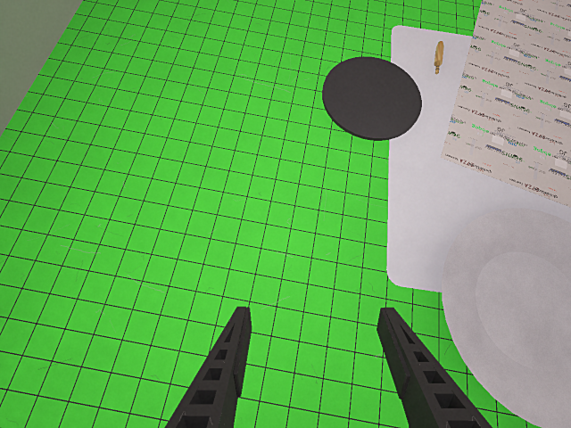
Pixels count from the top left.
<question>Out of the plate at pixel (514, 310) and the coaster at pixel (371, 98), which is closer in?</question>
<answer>The plate.</answer>
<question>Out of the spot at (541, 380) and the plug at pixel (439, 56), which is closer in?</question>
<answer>The spot at (541, 380).</answer>
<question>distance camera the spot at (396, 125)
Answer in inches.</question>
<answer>10.4in.</answer>
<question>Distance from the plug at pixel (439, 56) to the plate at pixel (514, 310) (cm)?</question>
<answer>25.5cm.</answer>
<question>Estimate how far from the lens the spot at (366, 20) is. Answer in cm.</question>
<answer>31.3cm.</answer>
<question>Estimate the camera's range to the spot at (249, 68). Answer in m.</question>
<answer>0.282m.</answer>
